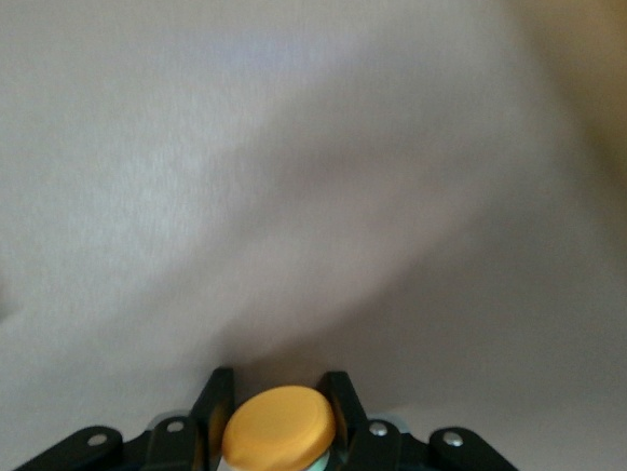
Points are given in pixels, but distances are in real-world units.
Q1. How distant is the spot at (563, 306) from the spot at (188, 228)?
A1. The spot at (188, 228) and the spot at (563, 306) sit about 13.4 cm from each other.

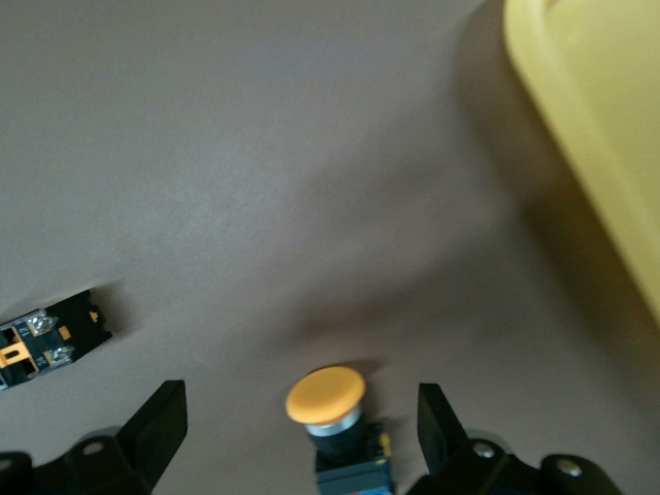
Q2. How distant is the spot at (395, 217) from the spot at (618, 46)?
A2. The spot at (618, 46) and the spot at (395, 217) sit about 12.0 cm from each other.

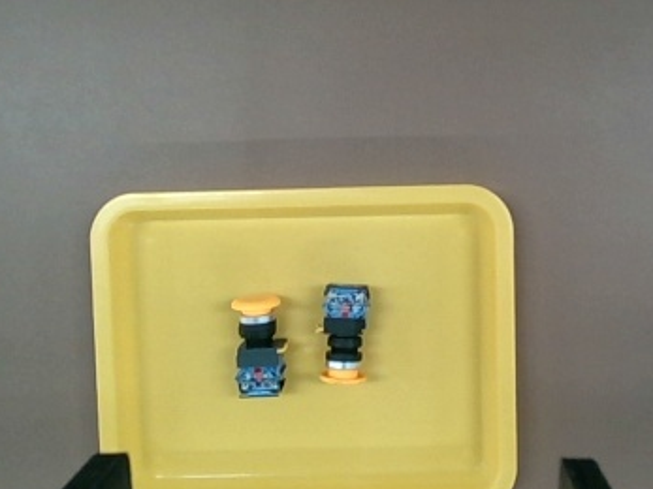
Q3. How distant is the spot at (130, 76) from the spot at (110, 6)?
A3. The spot at (110, 6) and the spot at (130, 76) sit about 6.0 cm from each other.

